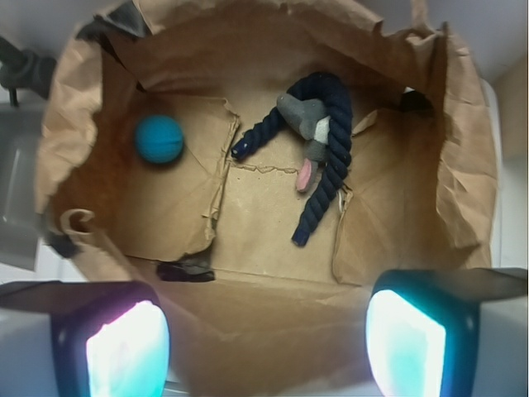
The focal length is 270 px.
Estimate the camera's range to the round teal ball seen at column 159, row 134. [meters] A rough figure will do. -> roughly 0.22 meters
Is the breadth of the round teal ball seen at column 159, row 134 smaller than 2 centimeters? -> no
